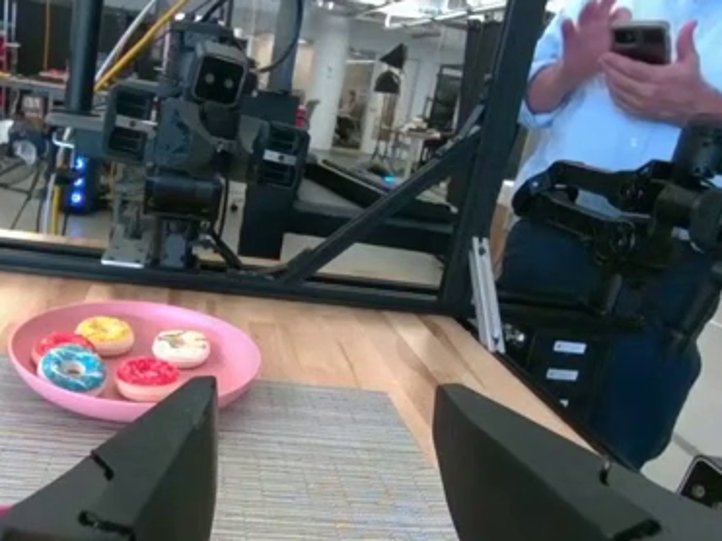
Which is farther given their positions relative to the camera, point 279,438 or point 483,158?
point 483,158

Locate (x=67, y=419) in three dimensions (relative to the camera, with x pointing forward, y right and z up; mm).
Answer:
(433, -215, -109)

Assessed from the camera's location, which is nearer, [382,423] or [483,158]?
[382,423]

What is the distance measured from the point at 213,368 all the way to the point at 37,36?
389.3cm

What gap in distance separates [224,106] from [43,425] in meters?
0.310

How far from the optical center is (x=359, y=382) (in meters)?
0.595

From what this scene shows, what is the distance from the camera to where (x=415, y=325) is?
0.769 meters

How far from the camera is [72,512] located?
0.060 metres

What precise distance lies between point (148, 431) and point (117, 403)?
37.3 cm

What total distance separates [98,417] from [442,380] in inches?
13.52

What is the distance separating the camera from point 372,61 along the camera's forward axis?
3.896 m

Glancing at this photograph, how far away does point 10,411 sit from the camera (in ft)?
1.398

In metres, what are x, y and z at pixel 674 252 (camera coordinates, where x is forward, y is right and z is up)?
(0.824, 0.377, 0.021)

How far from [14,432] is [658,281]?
81.3 cm

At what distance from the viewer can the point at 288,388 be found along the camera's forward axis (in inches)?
21.74

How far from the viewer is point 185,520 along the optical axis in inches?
3.18

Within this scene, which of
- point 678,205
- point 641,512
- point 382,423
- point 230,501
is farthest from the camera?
point 678,205

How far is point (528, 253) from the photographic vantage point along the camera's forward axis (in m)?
0.982

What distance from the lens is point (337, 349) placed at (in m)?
0.654

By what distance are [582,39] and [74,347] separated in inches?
31.34

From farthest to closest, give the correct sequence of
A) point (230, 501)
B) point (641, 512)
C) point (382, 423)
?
point (382, 423)
point (230, 501)
point (641, 512)

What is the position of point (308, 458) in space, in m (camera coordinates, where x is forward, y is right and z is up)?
(0.460, -0.040, -0.139)
